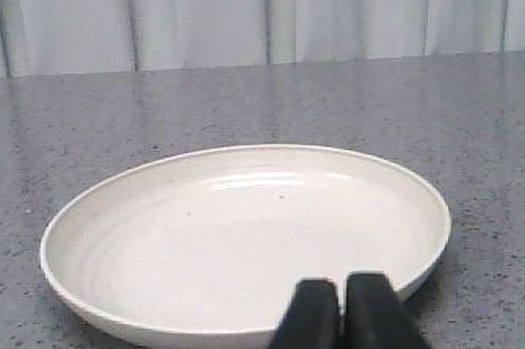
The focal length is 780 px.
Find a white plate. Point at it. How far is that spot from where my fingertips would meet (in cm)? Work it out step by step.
Where the fingertips would meet: pixel (338, 328), depth ≈ 12.0 cm
White plate: pixel (184, 252), depth ≈ 40.0 cm
Ahead = object depth − fingertip depth = 40.0 − 12.0 = 28.0 cm
Right of the fingertips ≈ -7.9 cm
Down from the fingertips ≈ 3.1 cm
Distance = √(ahead² + right² + down²) = √(28.0² + (-7.9)² + 3.1²) = 29.3 cm
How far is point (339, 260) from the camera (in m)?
0.39
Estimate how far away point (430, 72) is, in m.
0.74
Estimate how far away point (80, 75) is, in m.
0.75
